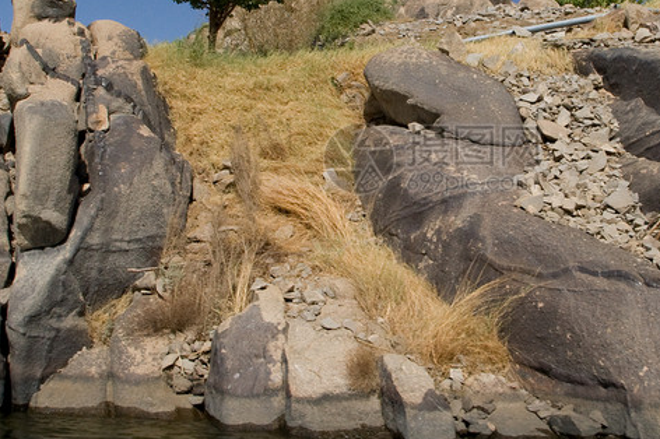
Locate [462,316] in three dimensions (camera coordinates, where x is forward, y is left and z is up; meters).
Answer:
(6.39, -1.11, -0.81)

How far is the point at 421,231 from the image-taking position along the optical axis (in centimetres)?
732

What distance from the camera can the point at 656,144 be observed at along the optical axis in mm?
7446

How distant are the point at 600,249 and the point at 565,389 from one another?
127 centimetres

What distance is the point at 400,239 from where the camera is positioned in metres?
7.57

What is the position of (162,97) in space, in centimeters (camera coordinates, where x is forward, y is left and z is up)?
(937, 197, 147)

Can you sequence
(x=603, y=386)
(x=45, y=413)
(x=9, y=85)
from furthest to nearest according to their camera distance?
1. (x=9, y=85)
2. (x=45, y=413)
3. (x=603, y=386)

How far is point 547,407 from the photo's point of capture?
577cm

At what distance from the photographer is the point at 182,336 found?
698cm

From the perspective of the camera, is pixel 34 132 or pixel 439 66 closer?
pixel 34 132

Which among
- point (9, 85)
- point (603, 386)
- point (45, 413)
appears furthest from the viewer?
point (9, 85)

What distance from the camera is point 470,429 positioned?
18.7 feet

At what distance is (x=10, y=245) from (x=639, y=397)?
557 centimetres

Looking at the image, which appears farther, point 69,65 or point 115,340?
point 69,65

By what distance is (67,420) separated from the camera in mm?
6555

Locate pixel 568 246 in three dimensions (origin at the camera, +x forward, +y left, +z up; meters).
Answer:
(6.34, -2.03, -0.24)

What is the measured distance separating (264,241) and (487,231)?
7.56 ft

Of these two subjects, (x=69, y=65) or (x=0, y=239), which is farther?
(x=69, y=65)

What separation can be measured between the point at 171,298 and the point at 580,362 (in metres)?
3.62

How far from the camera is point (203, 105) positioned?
31.6ft

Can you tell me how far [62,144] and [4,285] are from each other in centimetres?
133

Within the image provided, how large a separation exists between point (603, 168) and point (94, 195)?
5.00 m

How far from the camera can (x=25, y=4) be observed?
359 inches
